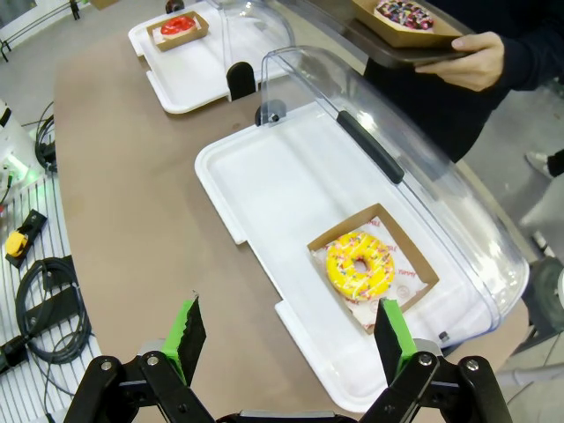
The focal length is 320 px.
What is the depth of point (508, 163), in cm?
168.1
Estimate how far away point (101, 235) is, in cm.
45.9
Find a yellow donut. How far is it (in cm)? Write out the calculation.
Position in the image: (353, 247)
Edges: (345, 234), (373, 296)
Apparent size = √((373 − 345)² + (296 − 234)²) = 68 px
Actual size ≈ 9.0 cm
Distance from the camera = focal length × actual size ÷ apparent size = 320 × 9.0 ÷ 68 = 42.4 cm
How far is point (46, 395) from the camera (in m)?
0.442
